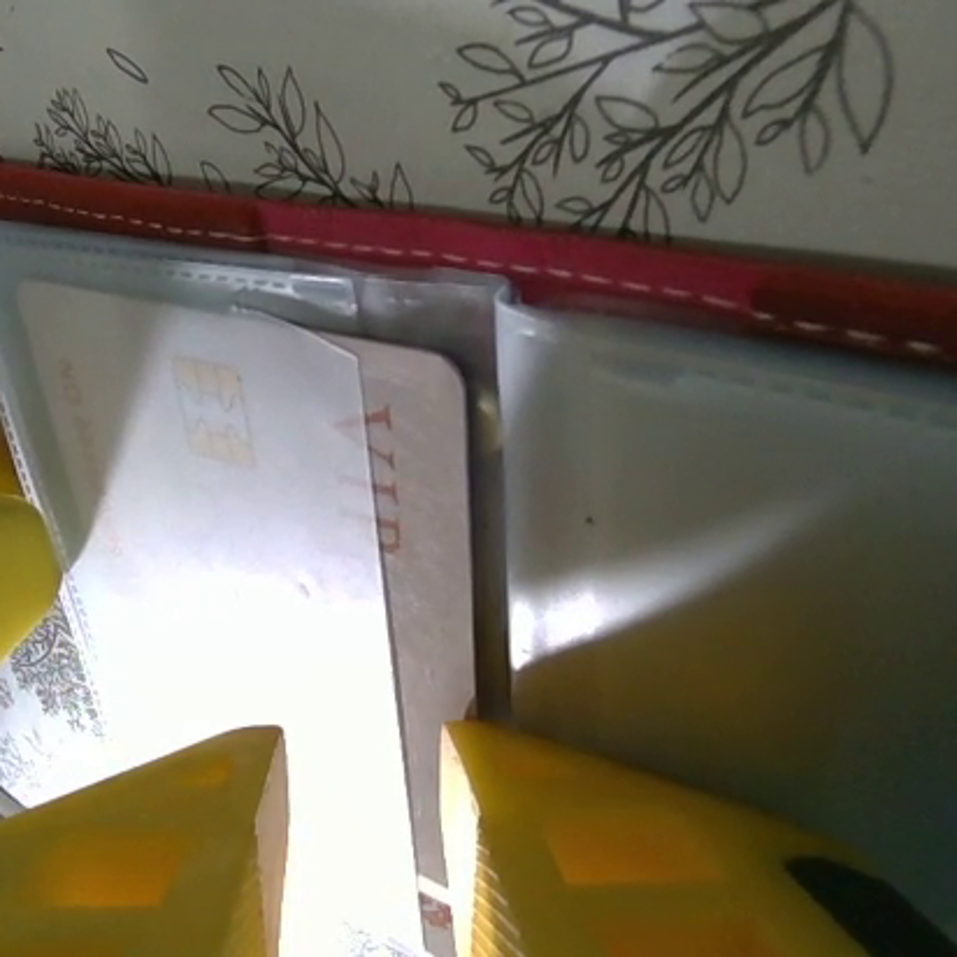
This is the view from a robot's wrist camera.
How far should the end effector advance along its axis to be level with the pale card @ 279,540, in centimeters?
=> About 1.5 cm
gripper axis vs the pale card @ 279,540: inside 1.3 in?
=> Yes
